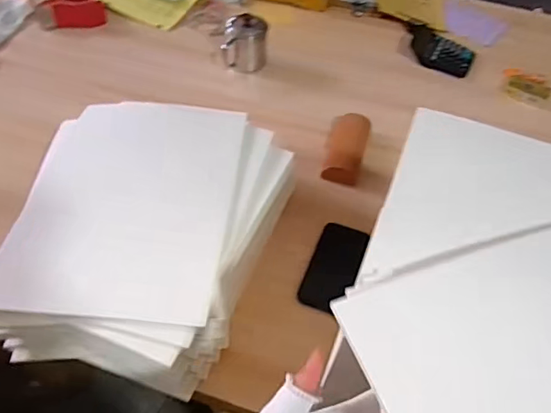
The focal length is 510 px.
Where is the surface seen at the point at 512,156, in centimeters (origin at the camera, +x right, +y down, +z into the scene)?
(23.6, -5.0, 49.3)

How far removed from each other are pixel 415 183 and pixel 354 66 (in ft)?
2.465

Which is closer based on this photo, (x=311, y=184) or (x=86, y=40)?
(x=311, y=184)

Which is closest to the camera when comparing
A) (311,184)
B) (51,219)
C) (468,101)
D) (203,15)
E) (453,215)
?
(453,215)

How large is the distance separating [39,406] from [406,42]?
1404 millimetres

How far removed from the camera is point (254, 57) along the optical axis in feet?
3.586

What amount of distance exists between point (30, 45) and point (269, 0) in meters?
0.579

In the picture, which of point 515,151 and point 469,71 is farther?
point 469,71

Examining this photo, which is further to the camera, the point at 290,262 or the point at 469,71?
the point at 469,71

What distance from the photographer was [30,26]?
1.171 metres

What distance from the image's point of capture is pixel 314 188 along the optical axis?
0.895 meters

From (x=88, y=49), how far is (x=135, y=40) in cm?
10.8

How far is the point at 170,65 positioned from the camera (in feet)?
3.833

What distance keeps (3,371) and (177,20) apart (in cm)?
115.6

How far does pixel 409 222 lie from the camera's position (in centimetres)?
46.2

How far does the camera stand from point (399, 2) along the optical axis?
129.8cm

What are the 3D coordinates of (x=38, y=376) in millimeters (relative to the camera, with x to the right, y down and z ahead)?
(-683, 490, 1530)

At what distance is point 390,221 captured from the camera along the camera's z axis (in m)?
0.459

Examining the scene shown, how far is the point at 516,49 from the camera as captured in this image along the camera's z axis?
1203 millimetres

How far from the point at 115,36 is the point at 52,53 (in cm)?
14.4

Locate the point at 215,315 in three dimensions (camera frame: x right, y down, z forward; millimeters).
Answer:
(-69, 127, 609)

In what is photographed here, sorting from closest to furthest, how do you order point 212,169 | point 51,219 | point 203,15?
point 51,219
point 212,169
point 203,15

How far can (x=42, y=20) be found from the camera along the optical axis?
1172mm
